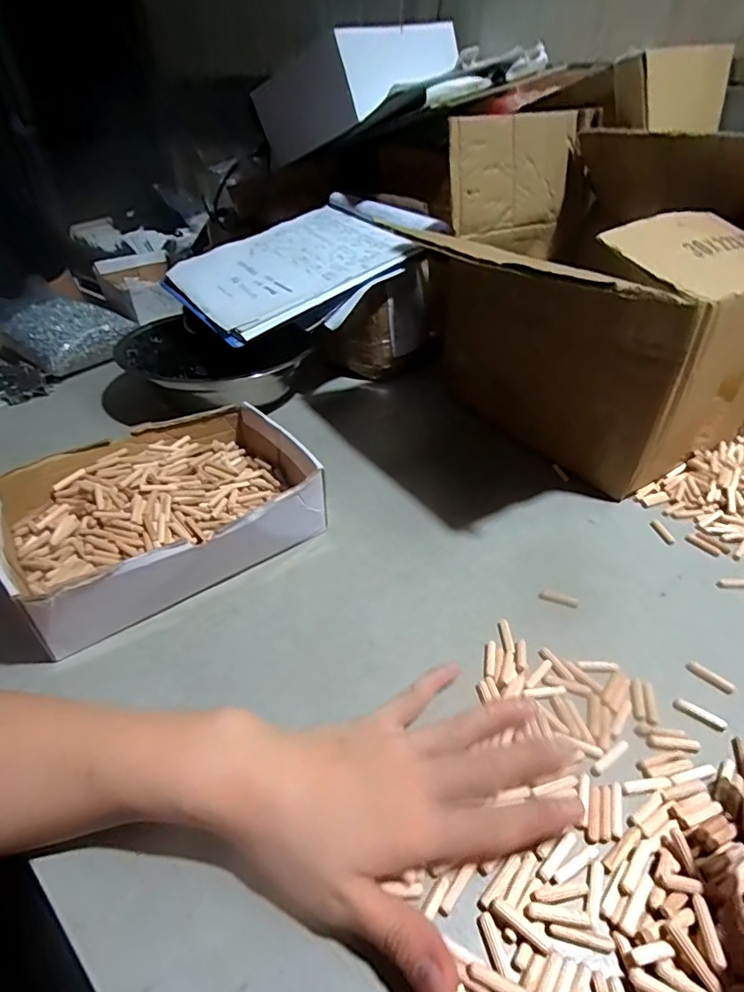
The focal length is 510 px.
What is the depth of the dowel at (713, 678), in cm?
35.4
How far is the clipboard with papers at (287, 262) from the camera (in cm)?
68.0
